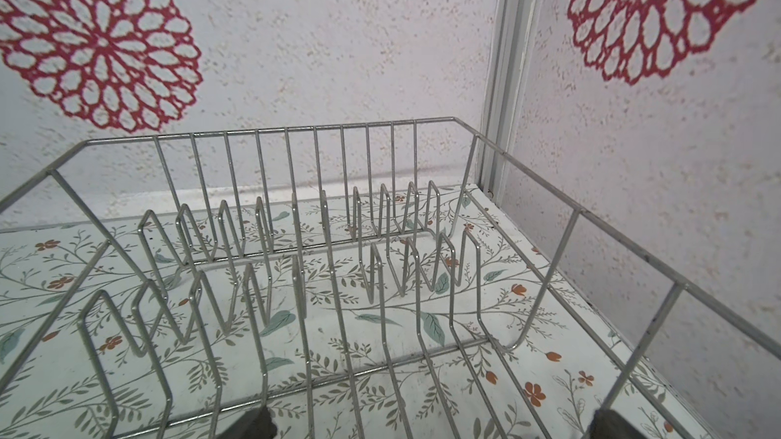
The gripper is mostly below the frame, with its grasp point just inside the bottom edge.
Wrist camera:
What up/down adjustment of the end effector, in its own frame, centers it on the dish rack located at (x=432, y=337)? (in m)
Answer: down: 0.10 m
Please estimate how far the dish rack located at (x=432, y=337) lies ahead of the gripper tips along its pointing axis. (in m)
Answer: 0.15 m
